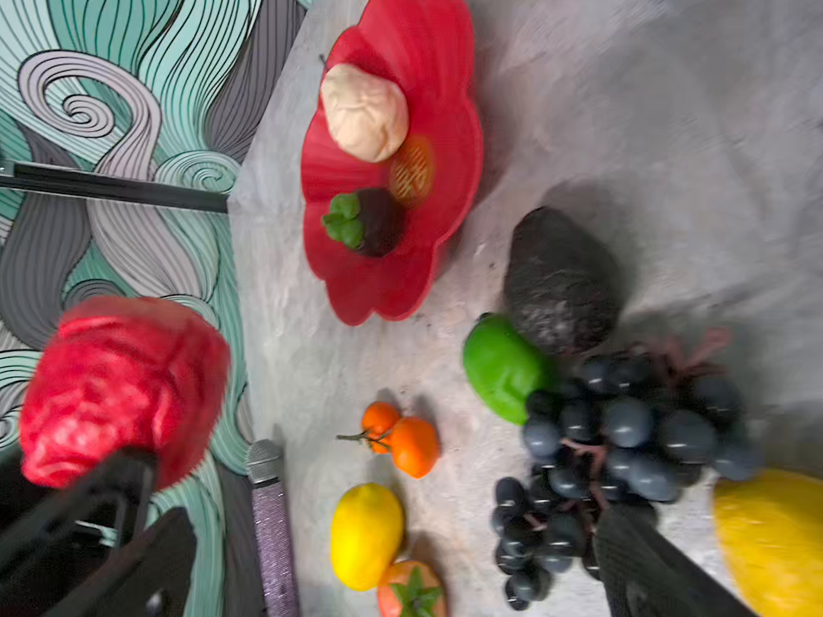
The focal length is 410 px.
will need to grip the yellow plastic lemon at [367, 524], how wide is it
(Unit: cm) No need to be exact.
Roughly 6 cm.
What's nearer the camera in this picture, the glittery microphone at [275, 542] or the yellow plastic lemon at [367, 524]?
I'd say the yellow plastic lemon.
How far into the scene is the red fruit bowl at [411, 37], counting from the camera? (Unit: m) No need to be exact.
Depth: 0.33 m.
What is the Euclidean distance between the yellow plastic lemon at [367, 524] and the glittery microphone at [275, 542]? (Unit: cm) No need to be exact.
Estimated: 30 cm.
